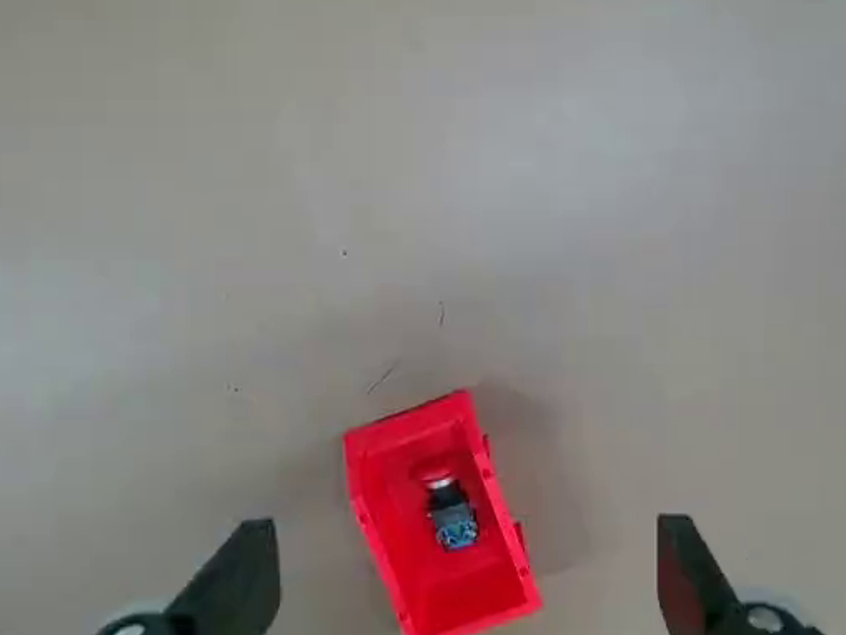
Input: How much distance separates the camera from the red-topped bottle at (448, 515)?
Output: ~22.3 in
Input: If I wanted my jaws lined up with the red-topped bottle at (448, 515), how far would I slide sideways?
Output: 1.8 in left
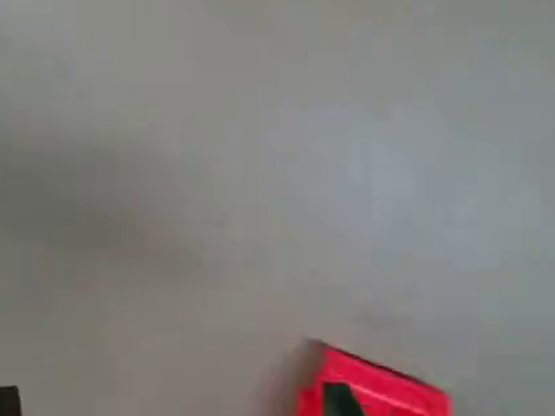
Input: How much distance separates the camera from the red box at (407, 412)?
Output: ~17.1 in
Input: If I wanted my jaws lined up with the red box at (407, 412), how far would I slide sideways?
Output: 7.2 in right
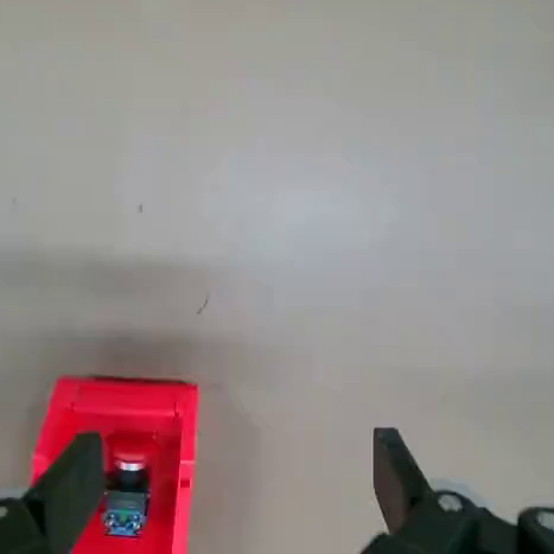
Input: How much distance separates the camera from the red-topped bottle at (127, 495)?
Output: ~15.5 in
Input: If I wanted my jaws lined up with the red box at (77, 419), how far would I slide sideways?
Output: 5.7 in left
